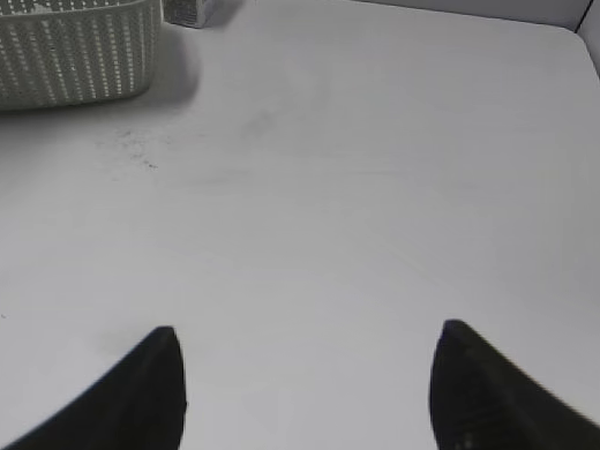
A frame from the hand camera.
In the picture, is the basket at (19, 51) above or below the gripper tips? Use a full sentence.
The basket at (19, 51) appears above the gripper tips in the picture.
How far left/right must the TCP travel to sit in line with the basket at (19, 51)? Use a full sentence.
Seen from the wrist camera, the basket at (19, 51) is offset from the fingertips by 20 cm left.
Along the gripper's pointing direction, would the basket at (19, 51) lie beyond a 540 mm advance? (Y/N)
N
